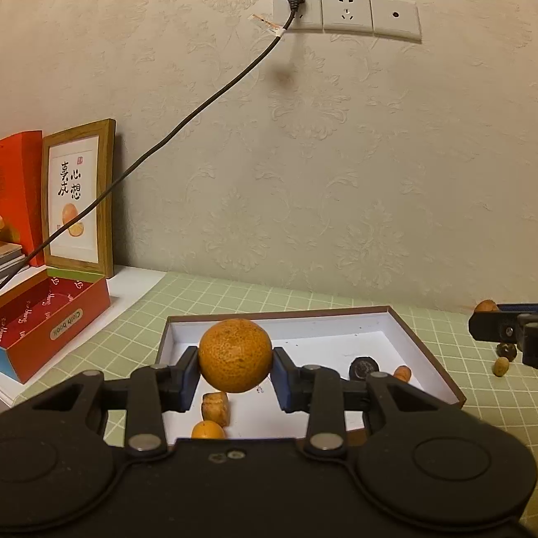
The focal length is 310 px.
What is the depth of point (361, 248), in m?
0.532
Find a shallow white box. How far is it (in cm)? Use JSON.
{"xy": [330, 339], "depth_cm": 43.6}
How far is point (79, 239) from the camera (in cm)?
64.8
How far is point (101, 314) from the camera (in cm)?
50.5
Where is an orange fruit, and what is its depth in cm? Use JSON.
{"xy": [234, 350], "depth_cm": 13.6}
